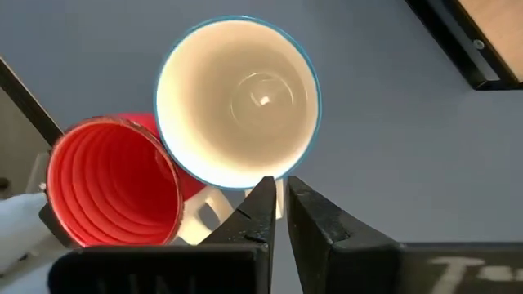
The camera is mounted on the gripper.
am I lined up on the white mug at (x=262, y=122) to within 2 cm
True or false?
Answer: True.
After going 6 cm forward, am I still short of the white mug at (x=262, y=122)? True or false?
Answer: True.
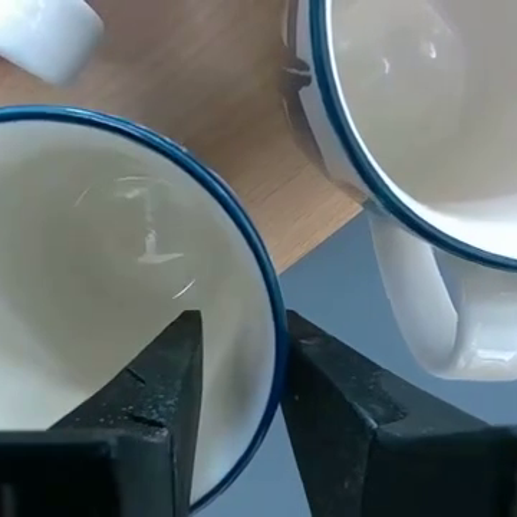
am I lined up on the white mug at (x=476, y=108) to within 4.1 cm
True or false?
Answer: False.
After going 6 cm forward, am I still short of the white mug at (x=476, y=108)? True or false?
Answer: True.
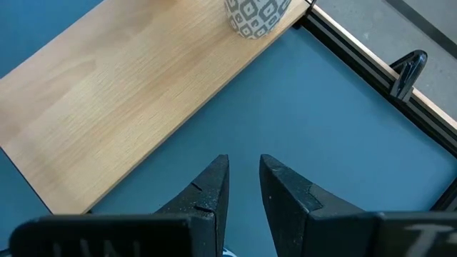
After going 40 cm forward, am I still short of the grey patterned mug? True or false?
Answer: False.
